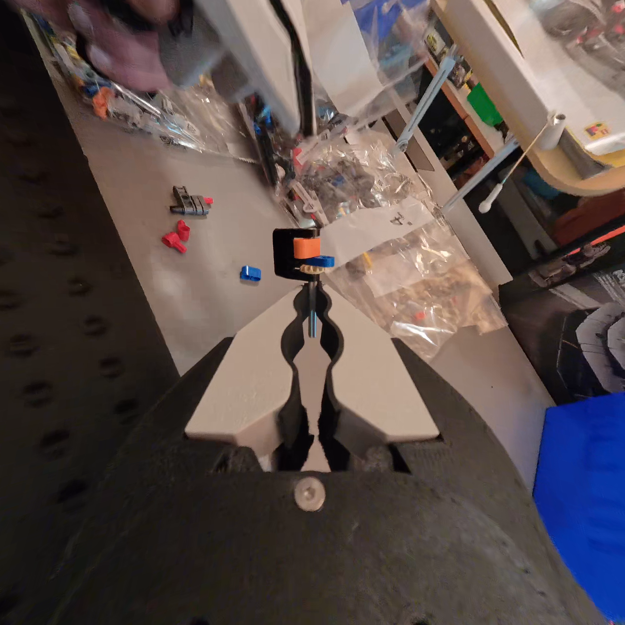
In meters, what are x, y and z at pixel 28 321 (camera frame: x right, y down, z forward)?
(-0.121, 0.004, 0.112)

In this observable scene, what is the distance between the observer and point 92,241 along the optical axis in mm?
137

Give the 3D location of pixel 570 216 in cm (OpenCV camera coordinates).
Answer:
(112.7, -41.8, 114.4)

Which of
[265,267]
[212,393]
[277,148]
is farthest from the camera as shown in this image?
[277,148]

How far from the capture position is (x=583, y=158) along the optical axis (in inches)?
9.66

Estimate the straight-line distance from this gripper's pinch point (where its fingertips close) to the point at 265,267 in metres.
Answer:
0.081

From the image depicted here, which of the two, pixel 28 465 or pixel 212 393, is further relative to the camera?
pixel 28 465

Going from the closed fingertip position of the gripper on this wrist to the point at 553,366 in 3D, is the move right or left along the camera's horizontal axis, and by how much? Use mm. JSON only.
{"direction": "right", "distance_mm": 393}

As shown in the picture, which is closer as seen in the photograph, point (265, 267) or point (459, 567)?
point (459, 567)

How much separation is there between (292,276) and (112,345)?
0.091m

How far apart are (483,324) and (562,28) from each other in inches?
12.42

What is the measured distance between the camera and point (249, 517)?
0.046 meters

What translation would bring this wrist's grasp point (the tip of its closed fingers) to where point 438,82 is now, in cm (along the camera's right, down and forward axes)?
(17.2, -30.0, 20.7)

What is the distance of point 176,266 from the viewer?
179mm

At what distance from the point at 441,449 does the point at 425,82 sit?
2306 mm

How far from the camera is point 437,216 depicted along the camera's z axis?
1.283 feet

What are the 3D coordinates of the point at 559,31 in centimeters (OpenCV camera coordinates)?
(24.4, -27.7, 25.9)

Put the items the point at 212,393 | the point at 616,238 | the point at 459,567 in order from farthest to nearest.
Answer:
the point at 616,238 > the point at 212,393 > the point at 459,567

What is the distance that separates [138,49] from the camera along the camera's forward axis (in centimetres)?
13.7

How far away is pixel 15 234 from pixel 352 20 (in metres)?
0.253

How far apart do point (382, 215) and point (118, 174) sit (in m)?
0.239

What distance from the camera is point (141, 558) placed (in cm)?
4.1

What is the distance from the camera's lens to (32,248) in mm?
122

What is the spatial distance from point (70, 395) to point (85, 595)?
0.099 meters

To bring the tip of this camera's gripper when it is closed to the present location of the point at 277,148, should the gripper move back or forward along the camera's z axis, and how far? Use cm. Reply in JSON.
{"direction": "forward", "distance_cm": 9.2}

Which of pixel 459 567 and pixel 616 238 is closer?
pixel 459 567

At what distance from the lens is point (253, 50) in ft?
0.321
